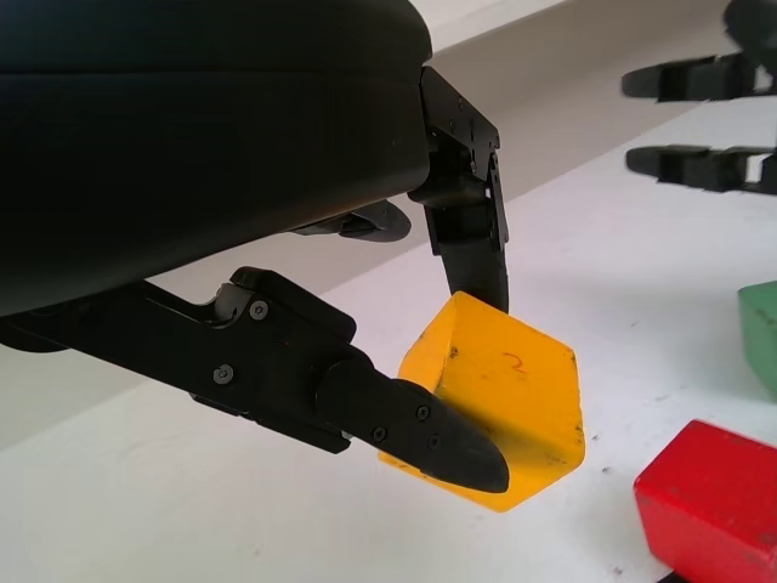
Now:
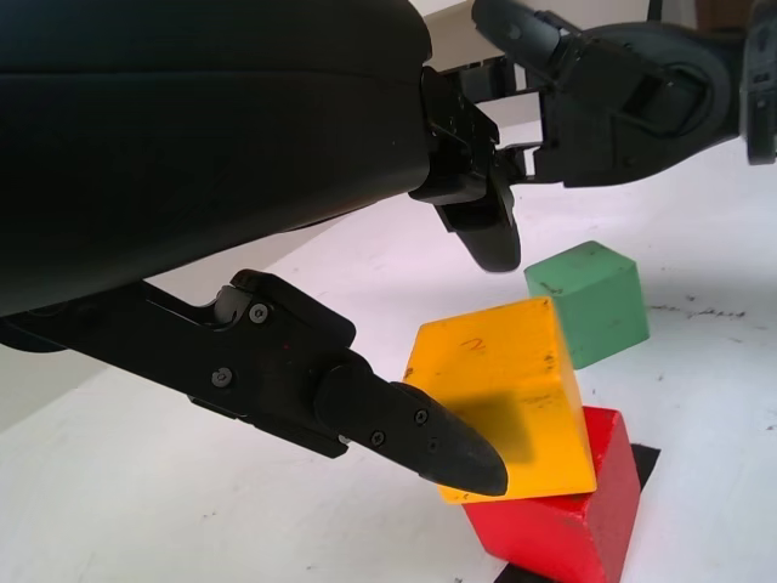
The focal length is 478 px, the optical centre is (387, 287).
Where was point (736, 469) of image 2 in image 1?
out of view
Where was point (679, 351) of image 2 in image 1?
out of view
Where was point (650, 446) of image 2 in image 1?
out of view
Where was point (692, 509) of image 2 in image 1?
out of view
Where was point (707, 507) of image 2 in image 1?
out of view
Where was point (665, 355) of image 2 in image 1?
out of view
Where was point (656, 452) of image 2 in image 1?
out of view
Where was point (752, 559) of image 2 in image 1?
out of view
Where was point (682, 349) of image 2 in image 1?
out of view
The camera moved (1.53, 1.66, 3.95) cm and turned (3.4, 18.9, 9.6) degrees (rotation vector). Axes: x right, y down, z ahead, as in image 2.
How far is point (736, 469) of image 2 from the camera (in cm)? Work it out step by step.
Match in image 1: out of view, so can't triangulate
Estimated depth ≈ 17.8 cm
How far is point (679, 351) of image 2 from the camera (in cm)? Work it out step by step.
Match in image 1: out of view, so can't triangulate
Estimated depth ≈ 23.9 cm
